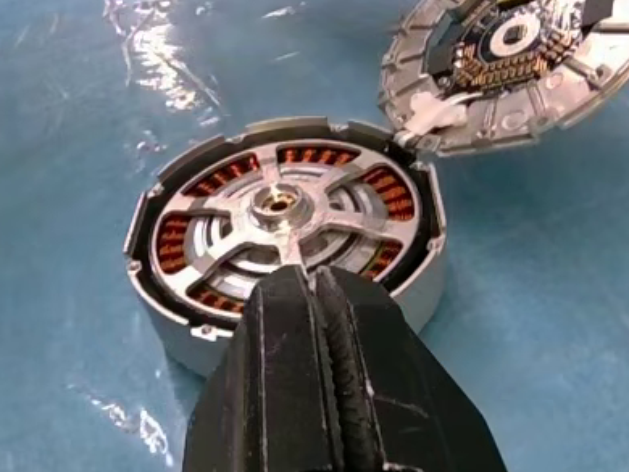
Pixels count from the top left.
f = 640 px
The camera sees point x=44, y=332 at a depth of 20 centimeters.
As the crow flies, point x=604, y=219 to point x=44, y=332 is 18 centimeters.
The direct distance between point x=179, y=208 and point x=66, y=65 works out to 20 centimeters.
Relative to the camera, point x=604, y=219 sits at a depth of 21 centimeters.
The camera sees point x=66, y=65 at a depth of 35 centimeters.
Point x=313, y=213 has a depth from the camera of 19 centimeters.
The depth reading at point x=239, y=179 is 20 centimeters.
